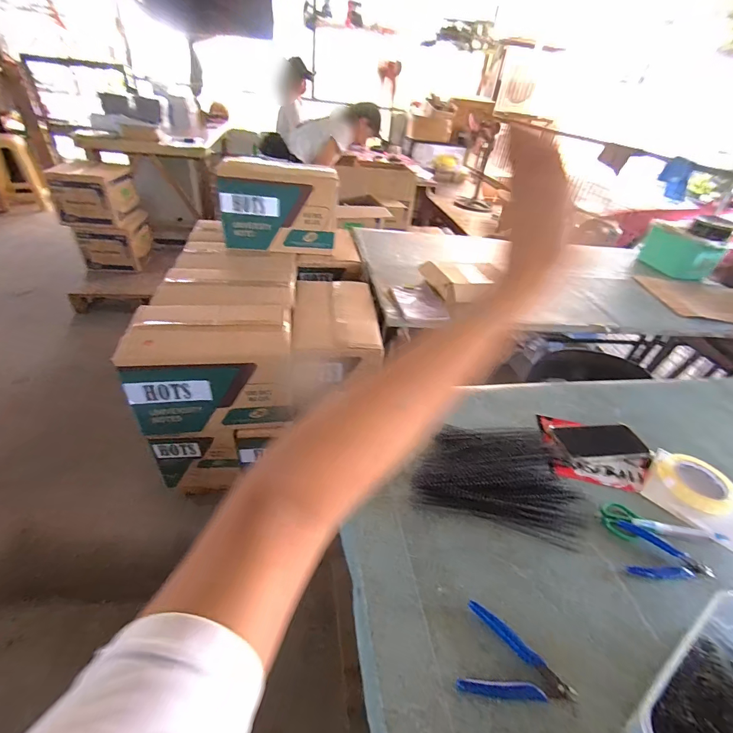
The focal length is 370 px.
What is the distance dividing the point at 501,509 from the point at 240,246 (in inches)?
56.06

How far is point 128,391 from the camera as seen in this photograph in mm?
1005

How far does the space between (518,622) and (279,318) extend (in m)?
0.976

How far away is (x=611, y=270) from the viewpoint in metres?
2.084

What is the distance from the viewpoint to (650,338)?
7.353 ft

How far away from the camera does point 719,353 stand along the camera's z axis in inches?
65.32

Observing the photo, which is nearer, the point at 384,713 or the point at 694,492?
the point at 384,713

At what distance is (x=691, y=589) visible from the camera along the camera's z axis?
1.604 feet

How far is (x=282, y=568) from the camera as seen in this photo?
213mm

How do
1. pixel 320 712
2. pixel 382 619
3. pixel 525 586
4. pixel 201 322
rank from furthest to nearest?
pixel 201 322
pixel 320 712
pixel 525 586
pixel 382 619

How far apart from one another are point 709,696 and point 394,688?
33.0 cm

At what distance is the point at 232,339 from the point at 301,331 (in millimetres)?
206

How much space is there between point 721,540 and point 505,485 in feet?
1.122

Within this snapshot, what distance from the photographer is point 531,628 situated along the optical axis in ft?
1.427

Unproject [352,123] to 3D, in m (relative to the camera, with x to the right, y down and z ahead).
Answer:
(-0.091, -1.590, 2.395)

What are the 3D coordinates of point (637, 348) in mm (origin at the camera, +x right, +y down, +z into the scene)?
(1729, -115, 2332)

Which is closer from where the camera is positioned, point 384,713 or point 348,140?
point 384,713

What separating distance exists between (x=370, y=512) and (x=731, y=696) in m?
0.429

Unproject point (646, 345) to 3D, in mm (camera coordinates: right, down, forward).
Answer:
(1755, -131, 2286)

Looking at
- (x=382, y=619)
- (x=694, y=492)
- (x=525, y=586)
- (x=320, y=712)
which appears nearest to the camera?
(x=382, y=619)

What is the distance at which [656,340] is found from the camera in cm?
223.1

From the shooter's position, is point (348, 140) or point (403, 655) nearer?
point (403, 655)

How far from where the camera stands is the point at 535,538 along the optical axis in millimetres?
522
